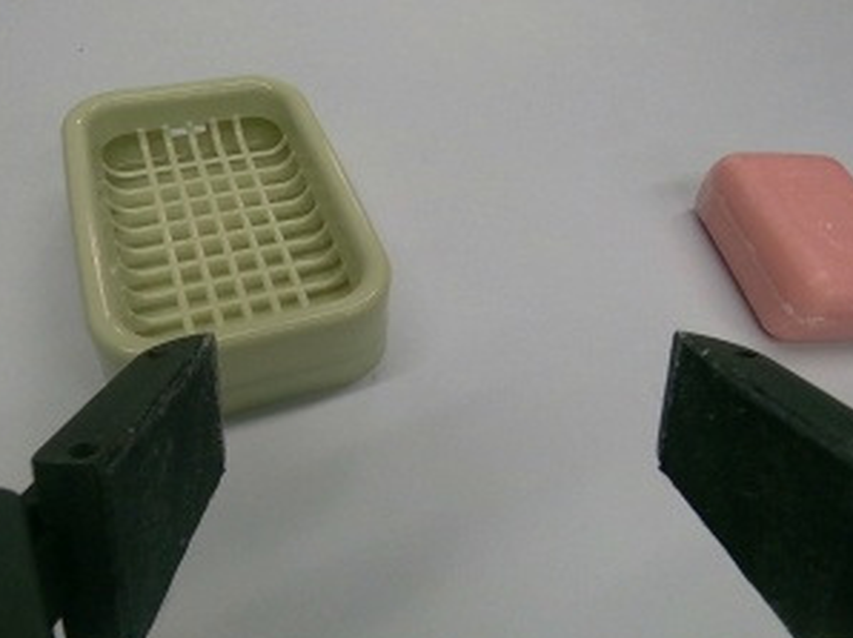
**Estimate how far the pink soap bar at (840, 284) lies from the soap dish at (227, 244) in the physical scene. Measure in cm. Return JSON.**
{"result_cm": 20.1}

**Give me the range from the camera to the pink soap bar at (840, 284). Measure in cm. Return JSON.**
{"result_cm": 20.2}

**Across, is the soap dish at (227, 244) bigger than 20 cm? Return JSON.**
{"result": false}

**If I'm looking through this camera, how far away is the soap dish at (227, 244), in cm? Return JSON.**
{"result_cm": 20.4}

